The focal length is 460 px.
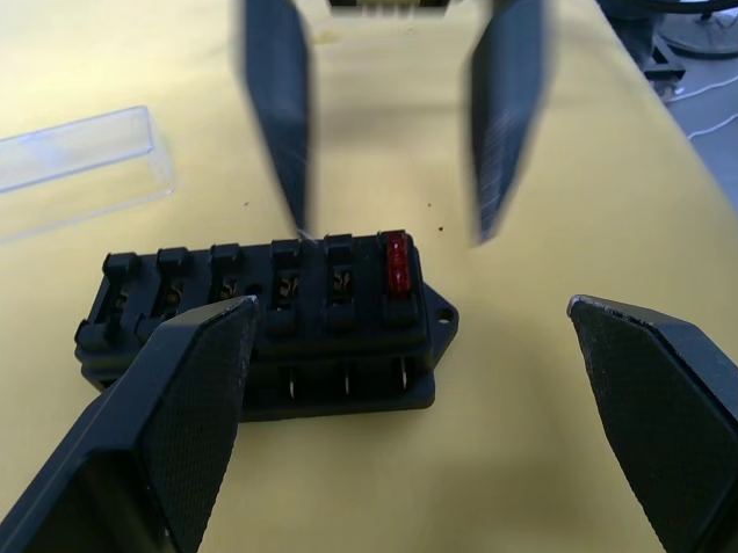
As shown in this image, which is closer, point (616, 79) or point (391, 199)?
point (391, 199)

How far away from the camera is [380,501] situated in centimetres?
11.1

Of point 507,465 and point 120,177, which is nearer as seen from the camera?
point 507,465

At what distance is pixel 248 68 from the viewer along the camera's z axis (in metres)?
0.105

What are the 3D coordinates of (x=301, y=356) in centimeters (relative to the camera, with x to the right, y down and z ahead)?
(-1.7, 1.9, 11.2)

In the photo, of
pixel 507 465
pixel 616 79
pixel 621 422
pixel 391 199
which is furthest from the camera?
pixel 616 79

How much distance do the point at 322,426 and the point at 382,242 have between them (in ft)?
0.172

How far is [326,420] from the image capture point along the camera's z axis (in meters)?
0.125

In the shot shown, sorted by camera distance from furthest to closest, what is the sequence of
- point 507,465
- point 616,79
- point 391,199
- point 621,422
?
point 616,79 > point 391,199 > point 507,465 > point 621,422

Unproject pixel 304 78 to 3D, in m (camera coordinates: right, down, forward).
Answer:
(-0.016, -0.048, 0.111)

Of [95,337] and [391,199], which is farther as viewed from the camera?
[391,199]

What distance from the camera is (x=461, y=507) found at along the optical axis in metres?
0.107

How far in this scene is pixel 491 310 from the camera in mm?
139

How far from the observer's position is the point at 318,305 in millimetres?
117

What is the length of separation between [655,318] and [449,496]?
0.204 feet

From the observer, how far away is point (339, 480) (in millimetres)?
114

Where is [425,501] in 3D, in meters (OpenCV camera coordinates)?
(0.013, 0.054, 0.109)

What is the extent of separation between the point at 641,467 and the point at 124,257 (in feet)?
0.429

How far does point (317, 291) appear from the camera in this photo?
120mm

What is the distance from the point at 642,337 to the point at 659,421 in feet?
0.044

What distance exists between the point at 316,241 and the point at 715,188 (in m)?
0.156

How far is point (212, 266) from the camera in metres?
0.127

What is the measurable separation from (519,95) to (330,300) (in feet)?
0.215
